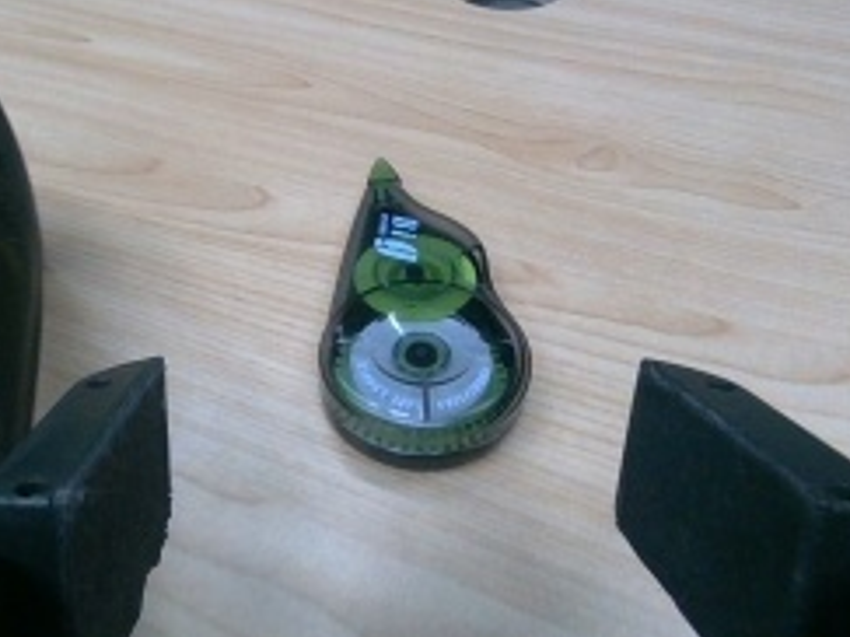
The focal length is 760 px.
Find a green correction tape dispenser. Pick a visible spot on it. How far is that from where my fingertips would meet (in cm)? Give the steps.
Where the fingertips would meet: pixel (380, 425), depth ~ 11.2 cm
Green correction tape dispenser: pixel (428, 369), depth ~ 17.3 cm
Ahead = object depth - fingertip depth = 17.3 - 11.2 = 6.1 cm
Right of the fingertips ~ 1.6 cm
Down from the fingertips ~ -0.9 cm
Straight-line distance = sqrt(ahead**2 + right**2 + down**2) = sqrt(6.1**2 + 1.6**2 + (-0.9)**2) = 6.4 cm
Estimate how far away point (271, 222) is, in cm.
22.9
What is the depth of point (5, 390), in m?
0.097
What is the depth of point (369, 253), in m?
0.199
